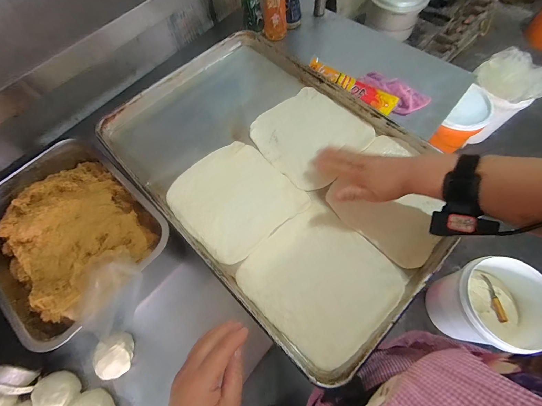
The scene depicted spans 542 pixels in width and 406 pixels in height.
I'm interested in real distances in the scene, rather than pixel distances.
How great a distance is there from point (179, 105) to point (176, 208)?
0.246 metres

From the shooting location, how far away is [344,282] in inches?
15.92

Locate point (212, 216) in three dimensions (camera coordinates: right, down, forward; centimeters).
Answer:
(-9.8, 2.3, 45.1)

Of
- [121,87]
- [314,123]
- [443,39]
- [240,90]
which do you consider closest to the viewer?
[314,123]

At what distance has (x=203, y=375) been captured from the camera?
26.8 cm

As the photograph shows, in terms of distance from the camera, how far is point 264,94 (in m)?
0.564

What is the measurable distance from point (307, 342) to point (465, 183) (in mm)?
286

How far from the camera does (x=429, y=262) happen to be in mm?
391

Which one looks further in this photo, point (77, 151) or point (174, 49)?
point (174, 49)

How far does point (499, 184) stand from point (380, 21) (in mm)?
1399

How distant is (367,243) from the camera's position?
414 mm

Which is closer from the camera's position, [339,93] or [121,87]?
[339,93]

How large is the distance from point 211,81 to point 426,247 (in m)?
0.538

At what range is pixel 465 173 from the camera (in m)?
0.316

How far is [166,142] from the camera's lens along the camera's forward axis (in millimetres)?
531

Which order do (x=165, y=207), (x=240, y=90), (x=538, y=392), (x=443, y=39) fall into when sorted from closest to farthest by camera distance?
(x=538, y=392) → (x=165, y=207) → (x=240, y=90) → (x=443, y=39)

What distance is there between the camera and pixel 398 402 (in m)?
0.244

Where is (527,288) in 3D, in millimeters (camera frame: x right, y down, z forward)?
(974, 324, 1003)

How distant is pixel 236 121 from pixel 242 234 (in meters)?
0.236

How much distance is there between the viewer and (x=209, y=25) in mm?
944

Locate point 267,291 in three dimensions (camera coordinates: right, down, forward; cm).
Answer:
(-0.5, 13.0, 39.6)

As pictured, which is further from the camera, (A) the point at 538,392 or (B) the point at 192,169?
(B) the point at 192,169

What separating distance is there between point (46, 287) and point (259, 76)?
54.9 centimetres
